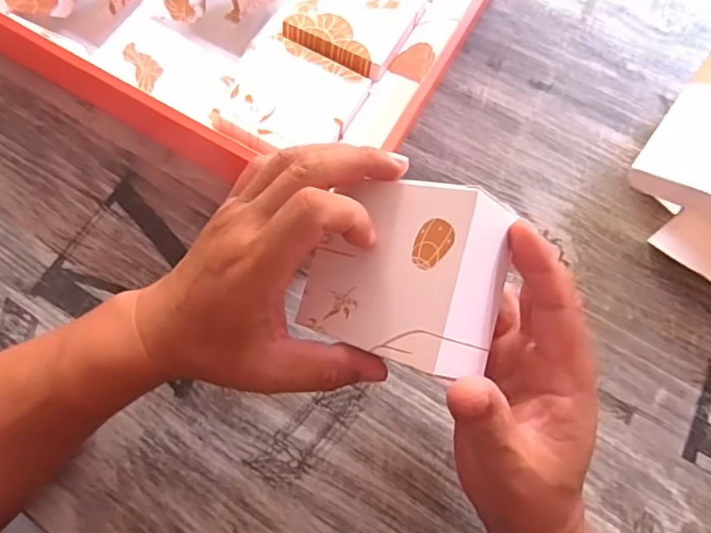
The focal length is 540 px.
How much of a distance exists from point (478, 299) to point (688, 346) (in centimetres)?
21.7

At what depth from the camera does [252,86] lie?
1.223ft

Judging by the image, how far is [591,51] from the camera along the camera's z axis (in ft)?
1.572

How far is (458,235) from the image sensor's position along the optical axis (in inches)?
9.96

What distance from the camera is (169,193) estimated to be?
0.395 m

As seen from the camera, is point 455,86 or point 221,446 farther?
point 455,86

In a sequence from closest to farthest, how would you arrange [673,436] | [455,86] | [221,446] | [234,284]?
[234,284]
[221,446]
[673,436]
[455,86]

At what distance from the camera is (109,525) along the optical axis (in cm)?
33.3

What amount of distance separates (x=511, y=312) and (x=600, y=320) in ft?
0.381

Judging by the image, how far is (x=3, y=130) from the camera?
39.7 cm

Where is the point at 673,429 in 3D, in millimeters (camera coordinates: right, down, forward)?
(198, 99, 393)

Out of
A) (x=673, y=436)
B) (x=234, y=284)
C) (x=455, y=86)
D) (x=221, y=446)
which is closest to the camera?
(x=234, y=284)

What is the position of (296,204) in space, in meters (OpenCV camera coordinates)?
(-0.028, -0.029, 0.245)

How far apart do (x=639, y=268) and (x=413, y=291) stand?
0.237 meters

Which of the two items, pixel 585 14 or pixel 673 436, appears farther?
pixel 585 14

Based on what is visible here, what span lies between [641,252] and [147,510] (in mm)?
379

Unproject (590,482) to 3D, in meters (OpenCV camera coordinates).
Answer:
(0.141, 0.129, 0.379)

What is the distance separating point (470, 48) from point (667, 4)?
0.190 metres

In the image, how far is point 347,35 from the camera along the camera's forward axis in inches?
15.47

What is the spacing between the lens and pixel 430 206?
0.865 ft

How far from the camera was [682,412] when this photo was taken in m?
0.397

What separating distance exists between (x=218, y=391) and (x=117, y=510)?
8.9cm
